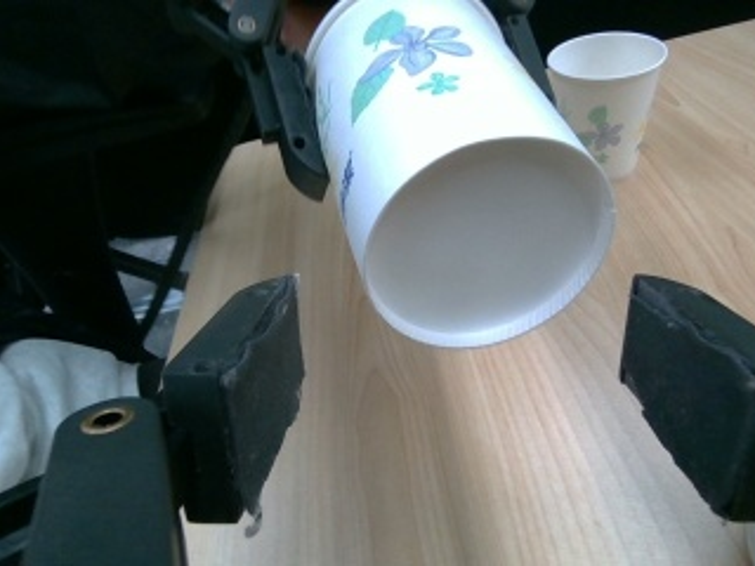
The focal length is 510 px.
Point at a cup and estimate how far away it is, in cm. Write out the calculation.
Position in the image: (473, 192)
Endpoints: (335, 200), (565, 123)
Apparent span = √((565 − 335)² + (200 − 123)²) = 243 px
Actual span ≈ 5.1 cm
Depth = focal length × actual span ÷ apparent span = 510 × 5.1 ÷ 243 = 10.7 cm
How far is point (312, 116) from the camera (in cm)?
14.0
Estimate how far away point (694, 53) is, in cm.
48.0
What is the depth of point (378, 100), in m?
0.110
